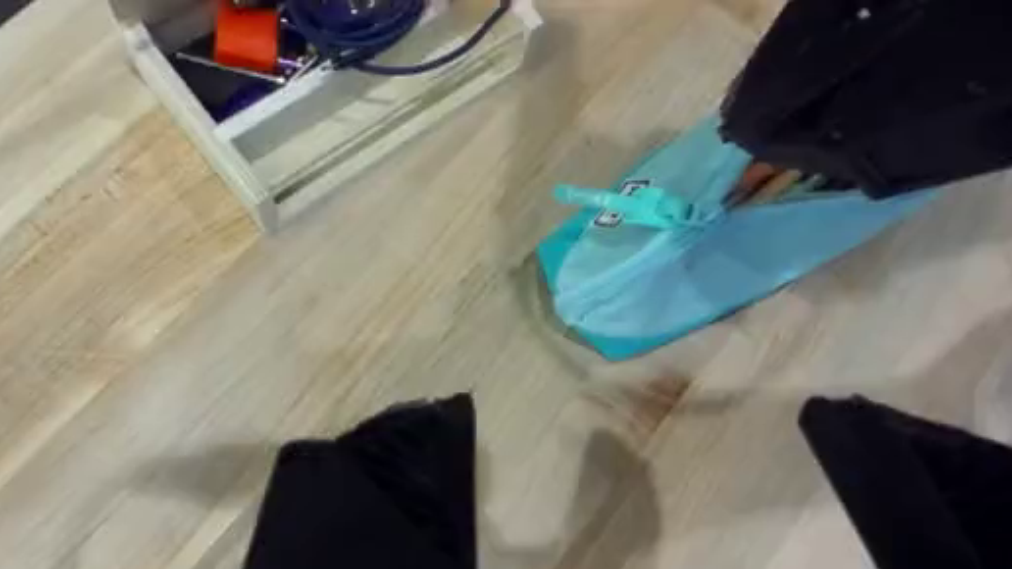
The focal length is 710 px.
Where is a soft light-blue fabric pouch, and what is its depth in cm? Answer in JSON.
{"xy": [644, 281], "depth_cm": 32.7}
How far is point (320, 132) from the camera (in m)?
0.383
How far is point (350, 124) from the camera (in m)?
0.387
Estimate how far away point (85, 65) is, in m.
0.381
